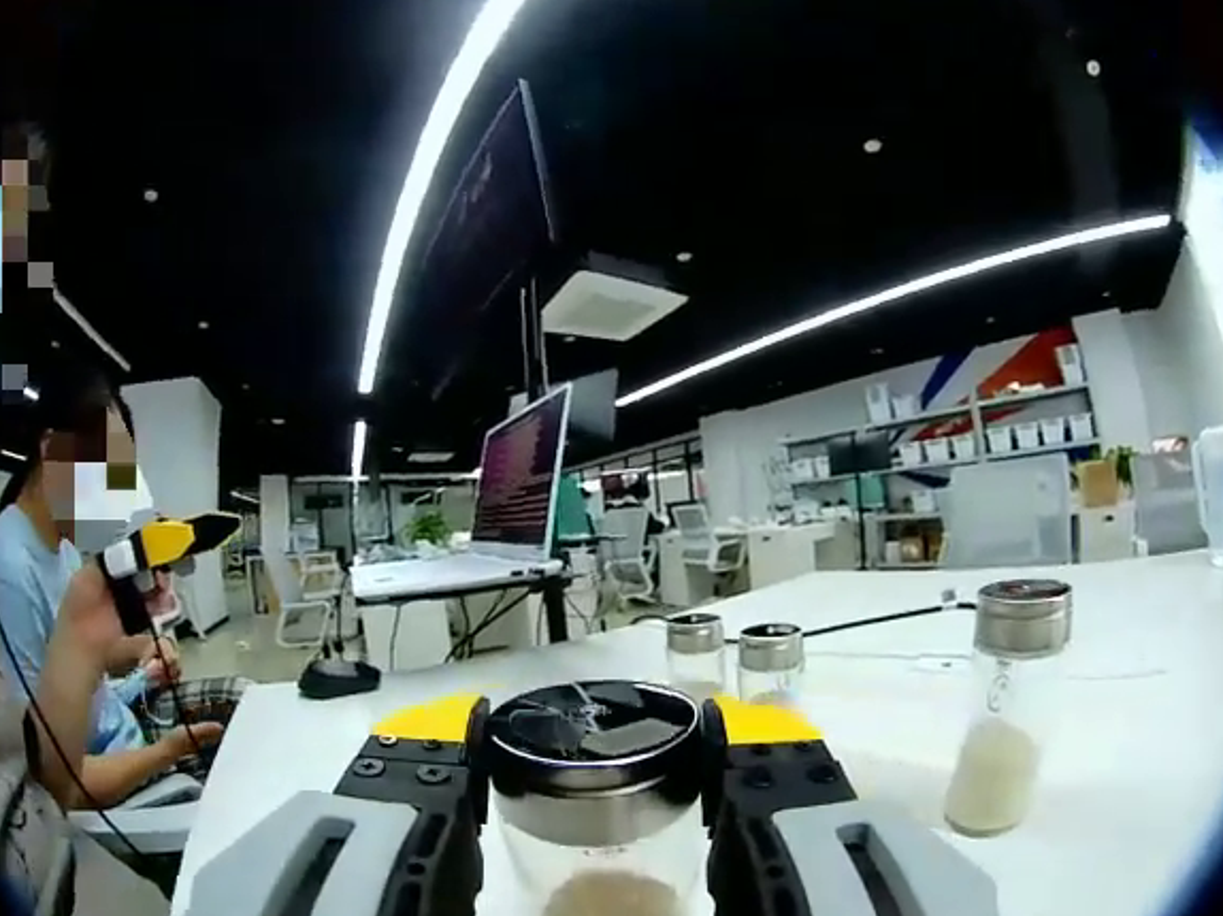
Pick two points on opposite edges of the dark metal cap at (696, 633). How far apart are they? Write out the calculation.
True size ~ 4.3 cm
Endpoints: (667, 633), (723, 633)
Apparent size = 723 - 667 = 56 px
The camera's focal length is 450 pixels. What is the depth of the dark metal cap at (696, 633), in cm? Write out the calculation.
Depth = focal length * true size / apparent size = 450 * 4.3 / 56 = 34.6 cm
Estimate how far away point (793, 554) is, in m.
3.17
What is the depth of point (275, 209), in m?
1.79
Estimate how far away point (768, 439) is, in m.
5.15
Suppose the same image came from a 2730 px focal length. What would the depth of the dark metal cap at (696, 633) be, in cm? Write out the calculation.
Depth = focal length * true size / apparent size = 2730 * 4.3 / 56 = 209.6 cm
